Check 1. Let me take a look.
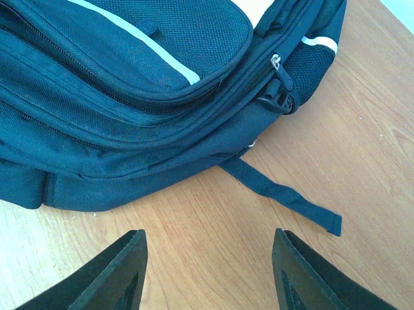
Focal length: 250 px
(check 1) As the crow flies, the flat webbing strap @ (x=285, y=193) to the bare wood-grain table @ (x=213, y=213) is 8.2 cm.
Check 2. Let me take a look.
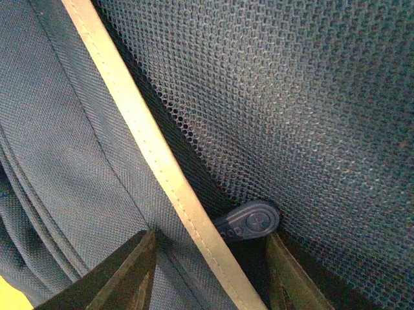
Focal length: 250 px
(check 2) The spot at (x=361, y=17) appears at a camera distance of 6.1 cm.
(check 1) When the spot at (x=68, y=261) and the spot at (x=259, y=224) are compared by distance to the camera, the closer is the spot at (x=68, y=261).
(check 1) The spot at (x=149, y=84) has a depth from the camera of 16.5 cm.
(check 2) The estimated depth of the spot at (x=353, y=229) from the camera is 7.6 cm.
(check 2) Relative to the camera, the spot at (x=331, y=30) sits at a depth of 6.3 cm.
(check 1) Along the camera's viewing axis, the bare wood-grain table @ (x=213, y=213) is 26.1 cm out.
